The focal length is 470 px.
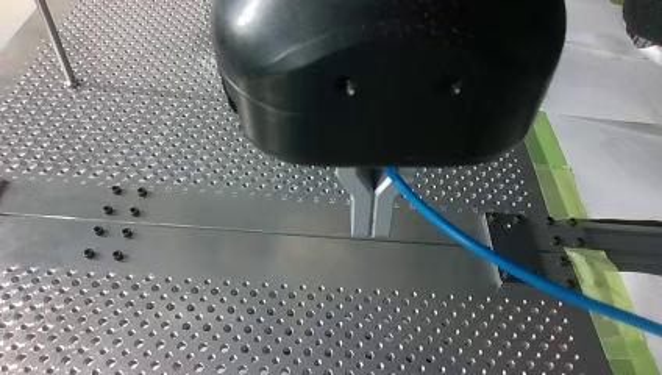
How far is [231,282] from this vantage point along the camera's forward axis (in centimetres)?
50.2

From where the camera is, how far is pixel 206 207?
22.16 inches

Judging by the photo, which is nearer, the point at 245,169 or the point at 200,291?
the point at 200,291

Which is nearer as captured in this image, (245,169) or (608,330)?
(608,330)

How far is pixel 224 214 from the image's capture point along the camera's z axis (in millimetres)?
557

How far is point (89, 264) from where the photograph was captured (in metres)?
0.50

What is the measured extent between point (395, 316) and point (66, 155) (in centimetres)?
44.9

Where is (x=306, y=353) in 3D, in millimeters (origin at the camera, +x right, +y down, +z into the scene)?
(-29, 148, 463)

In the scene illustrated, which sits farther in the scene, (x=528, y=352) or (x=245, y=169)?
(x=245, y=169)

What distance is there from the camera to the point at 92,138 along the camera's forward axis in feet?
2.03

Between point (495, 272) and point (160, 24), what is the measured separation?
0.67 meters

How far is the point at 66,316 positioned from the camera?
0.46 m

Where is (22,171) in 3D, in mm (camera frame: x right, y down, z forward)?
(-378, -38, 573)

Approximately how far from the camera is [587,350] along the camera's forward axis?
19.17 inches

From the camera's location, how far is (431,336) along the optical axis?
0.48m

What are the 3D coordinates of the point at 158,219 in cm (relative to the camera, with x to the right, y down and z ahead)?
(-20.4, 2.0, 54.5)

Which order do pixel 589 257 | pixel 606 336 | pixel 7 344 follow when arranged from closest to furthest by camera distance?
pixel 7 344
pixel 606 336
pixel 589 257

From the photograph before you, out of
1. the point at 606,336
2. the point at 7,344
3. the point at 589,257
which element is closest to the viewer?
the point at 7,344

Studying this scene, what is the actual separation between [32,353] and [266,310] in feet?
0.71

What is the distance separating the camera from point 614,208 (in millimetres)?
619

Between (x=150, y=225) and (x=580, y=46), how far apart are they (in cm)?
82.9

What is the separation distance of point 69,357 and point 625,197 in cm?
67.6

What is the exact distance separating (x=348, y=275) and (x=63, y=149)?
1.301ft
